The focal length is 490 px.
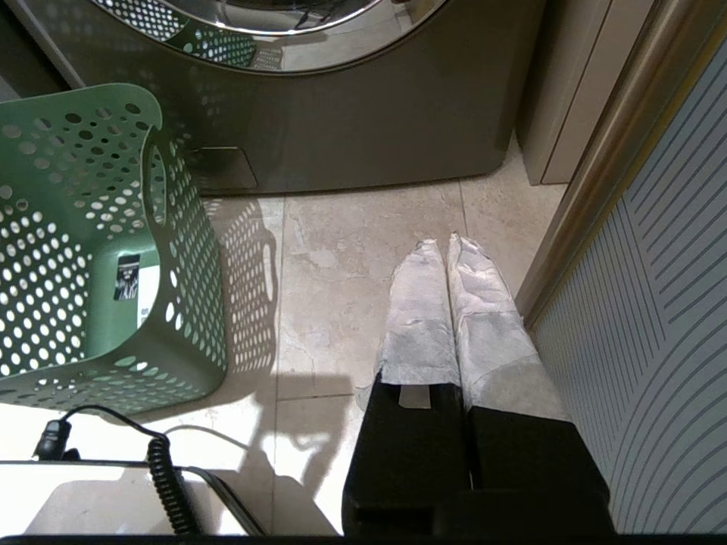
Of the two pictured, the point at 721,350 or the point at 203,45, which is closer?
the point at 721,350

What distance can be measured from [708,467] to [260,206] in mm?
808

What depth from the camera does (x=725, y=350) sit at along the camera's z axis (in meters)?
0.262

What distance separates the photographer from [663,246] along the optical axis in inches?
12.28

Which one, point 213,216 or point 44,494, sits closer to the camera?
point 44,494

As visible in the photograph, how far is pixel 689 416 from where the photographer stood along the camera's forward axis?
299mm

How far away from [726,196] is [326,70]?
543 millimetres

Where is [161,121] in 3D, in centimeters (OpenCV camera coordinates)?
(-24.3, -18.3, 61.4)

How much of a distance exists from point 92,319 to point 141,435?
0.217 metres

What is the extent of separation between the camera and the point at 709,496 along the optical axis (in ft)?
0.919

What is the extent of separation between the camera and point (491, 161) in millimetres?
881

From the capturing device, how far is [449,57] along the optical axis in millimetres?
667

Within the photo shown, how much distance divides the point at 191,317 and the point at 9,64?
1.473ft

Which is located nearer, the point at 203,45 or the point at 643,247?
the point at 643,247

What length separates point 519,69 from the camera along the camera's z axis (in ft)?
2.315

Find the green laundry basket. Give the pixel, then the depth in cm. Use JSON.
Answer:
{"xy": [31, 226], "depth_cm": 75.6}

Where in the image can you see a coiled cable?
(168,469)

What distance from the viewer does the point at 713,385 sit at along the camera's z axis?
0.274m

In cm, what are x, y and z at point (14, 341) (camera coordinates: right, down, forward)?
(-45.8, 9.0, 67.8)
